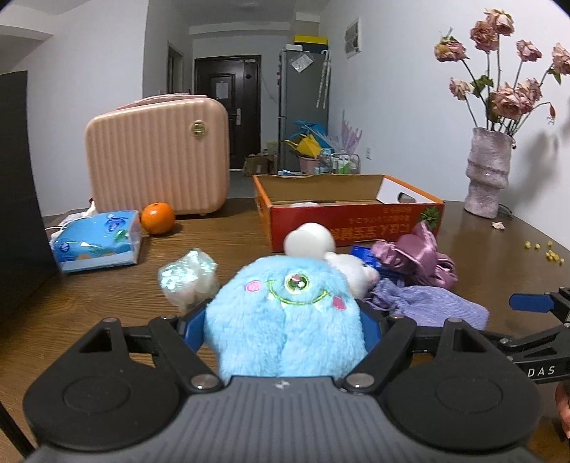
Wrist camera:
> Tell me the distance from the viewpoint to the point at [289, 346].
0.11m
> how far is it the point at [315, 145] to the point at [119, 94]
2.10m
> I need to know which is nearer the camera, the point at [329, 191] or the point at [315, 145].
the point at [329, 191]
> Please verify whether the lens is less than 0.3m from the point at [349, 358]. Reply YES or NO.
YES
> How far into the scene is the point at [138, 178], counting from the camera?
0.45m
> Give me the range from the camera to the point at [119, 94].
2.00m
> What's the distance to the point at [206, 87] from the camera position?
3.98m
